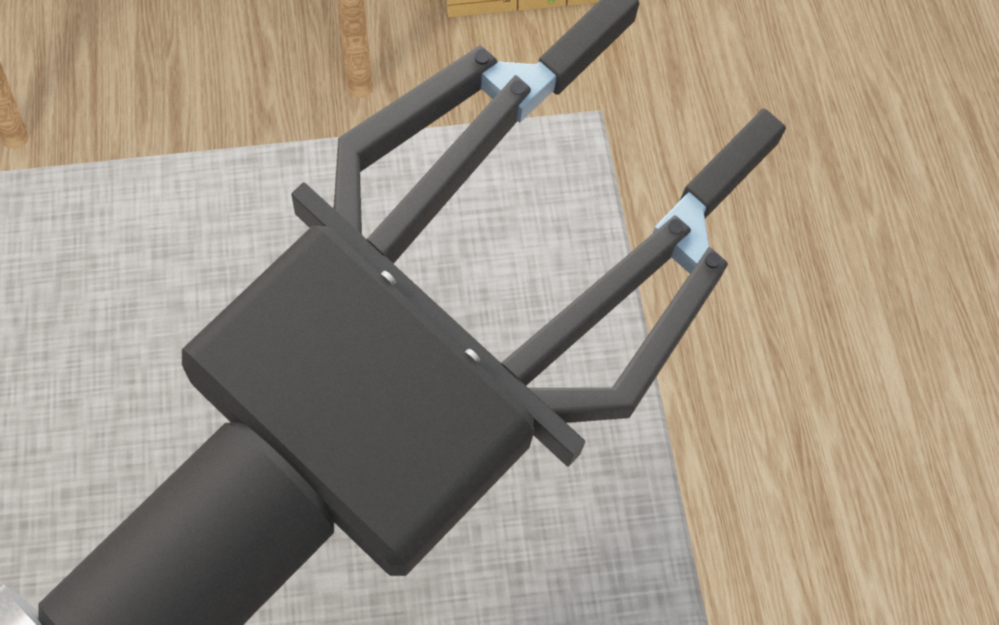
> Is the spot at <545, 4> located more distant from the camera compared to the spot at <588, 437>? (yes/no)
Yes.
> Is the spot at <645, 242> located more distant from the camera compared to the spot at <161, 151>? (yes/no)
No.
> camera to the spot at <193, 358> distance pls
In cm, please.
Approximately 48.1 cm.
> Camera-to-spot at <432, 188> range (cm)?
Approximately 50.7 cm.
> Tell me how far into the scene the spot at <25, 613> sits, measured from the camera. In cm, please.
Approximately 44.6 cm.
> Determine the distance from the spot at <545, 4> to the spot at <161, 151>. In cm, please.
Approximately 46.6 cm.
